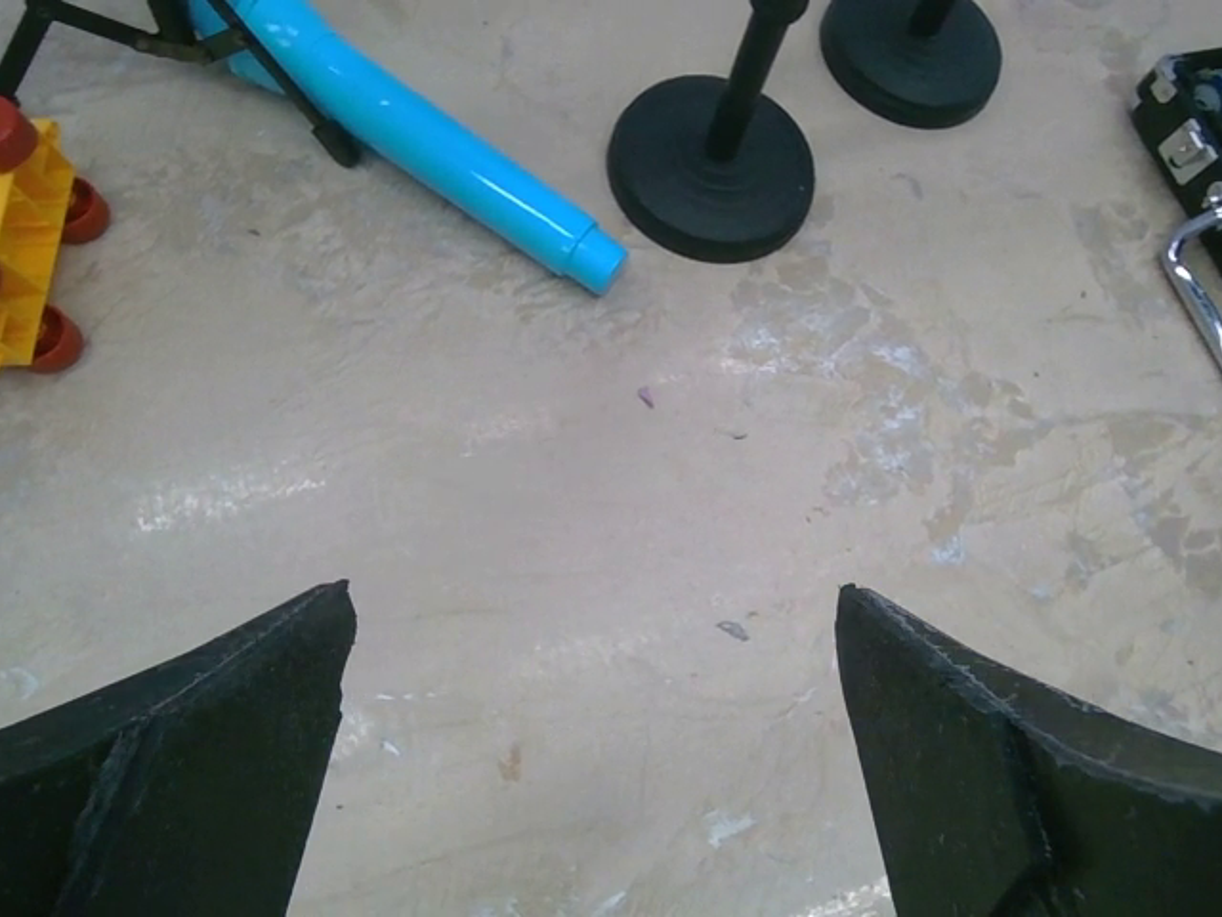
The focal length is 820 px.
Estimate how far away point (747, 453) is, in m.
0.384
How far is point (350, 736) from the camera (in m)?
0.316
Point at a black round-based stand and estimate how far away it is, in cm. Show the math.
Pixel: (909, 48)
Endpoints: (827, 64), (1001, 64)
Span in pixels = 1001 - 827 = 174 px
Real span ~ 10.4 cm
Depth = focal length * real span / span in pixels = 820 * 10.4 / 174 = 49.0 cm
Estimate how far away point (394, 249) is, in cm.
38.8
